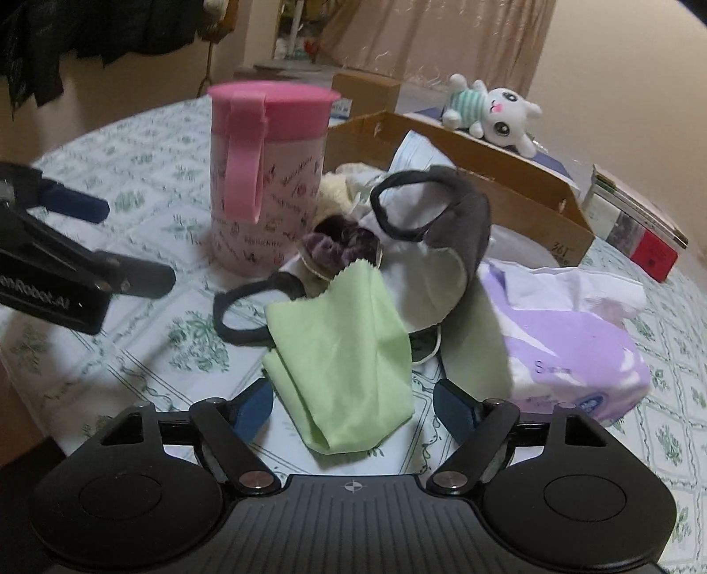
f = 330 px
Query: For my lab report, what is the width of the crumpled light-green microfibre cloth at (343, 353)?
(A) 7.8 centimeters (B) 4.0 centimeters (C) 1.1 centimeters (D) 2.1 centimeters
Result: (A) 7.8 centimeters
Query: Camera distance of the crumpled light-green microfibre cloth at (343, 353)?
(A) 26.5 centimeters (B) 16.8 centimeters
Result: (B) 16.8 centimeters
